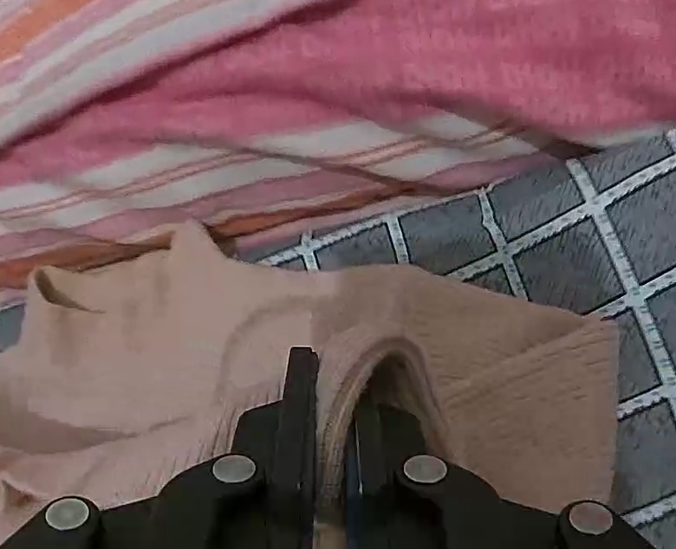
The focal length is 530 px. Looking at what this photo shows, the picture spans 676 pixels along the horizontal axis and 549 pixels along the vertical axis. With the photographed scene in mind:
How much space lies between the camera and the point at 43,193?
286 mm

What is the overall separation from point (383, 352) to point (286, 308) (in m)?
0.115

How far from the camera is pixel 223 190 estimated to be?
0.261 m

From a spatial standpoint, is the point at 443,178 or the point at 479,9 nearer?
the point at 479,9

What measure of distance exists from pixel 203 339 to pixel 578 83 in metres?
0.197

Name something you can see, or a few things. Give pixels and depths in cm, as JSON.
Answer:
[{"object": "sweater", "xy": [146, 384], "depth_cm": 24.7}]

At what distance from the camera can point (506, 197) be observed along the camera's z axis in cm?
20.7

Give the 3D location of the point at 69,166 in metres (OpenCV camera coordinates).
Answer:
(-0.152, -0.059, 0.271)

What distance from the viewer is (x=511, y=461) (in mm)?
157

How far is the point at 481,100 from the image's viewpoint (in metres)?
0.197

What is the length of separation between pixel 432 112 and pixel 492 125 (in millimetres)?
25

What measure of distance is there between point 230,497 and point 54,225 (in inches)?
10.95

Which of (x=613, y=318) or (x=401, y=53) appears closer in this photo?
(x=613, y=318)

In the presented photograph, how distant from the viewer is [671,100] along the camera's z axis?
0.176 meters

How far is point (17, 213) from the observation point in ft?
0.979

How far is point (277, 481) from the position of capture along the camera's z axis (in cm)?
8.2

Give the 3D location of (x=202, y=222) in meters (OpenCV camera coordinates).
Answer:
(-0.071, -0.027, 0.275)

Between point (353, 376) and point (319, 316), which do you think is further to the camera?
point (319, 316)
